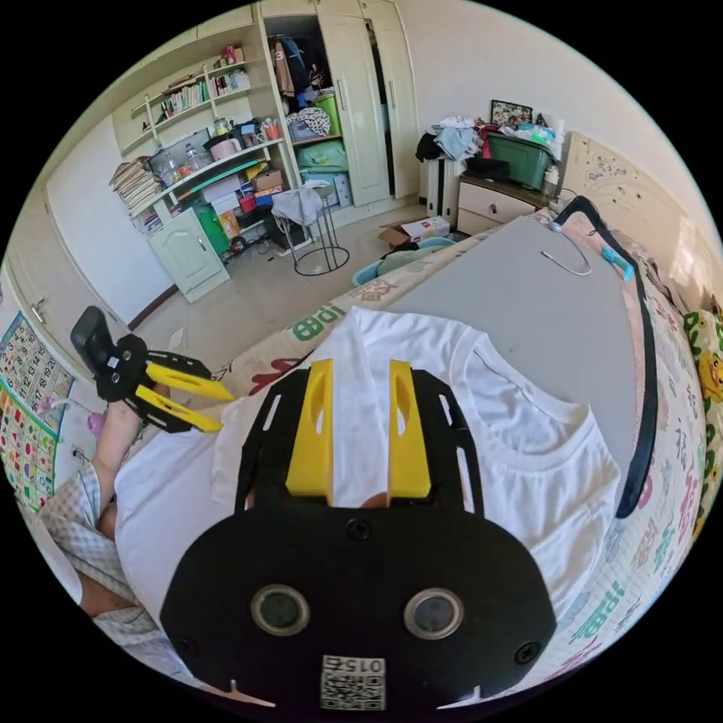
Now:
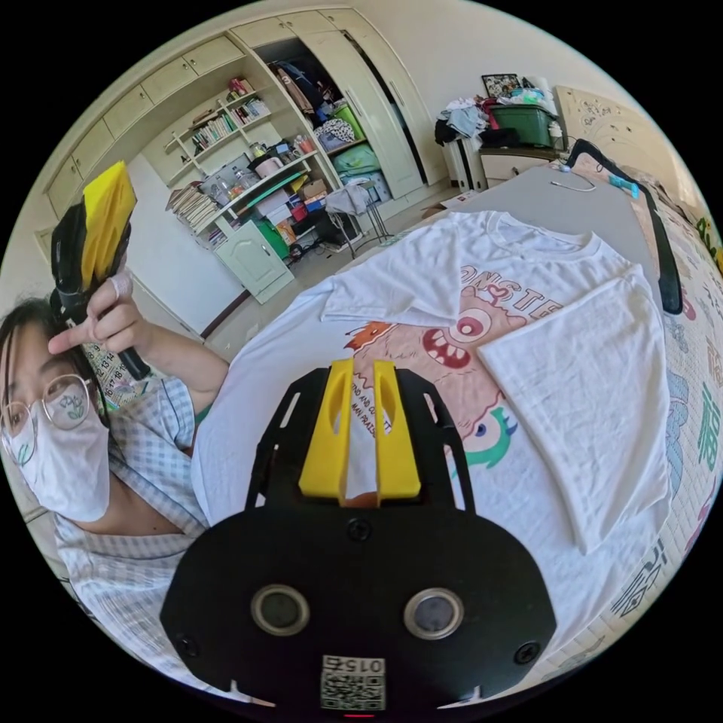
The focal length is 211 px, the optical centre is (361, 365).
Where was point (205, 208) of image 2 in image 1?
[146, 188]
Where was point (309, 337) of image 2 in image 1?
[192, 502]
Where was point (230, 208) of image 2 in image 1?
[171, 191]
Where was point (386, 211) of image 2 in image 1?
[342, 218]
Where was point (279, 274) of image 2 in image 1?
[213, 272]
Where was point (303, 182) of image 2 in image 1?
[260, 171]
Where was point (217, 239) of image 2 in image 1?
[152, 226]
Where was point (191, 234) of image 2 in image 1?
[128, 216]
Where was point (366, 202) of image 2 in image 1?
[318, 212]
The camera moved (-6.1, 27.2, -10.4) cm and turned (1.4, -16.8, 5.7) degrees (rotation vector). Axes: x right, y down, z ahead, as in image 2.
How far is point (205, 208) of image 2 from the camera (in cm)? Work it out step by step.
Same point in image 1: (146, 188)
Lens distortion: too large to triangulate
Depth: about 129.4 cm
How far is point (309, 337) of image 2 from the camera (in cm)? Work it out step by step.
Same point in image 1: (192, 502)
Lens distortion: too large to triangulate
Depth: about 36.4 cm
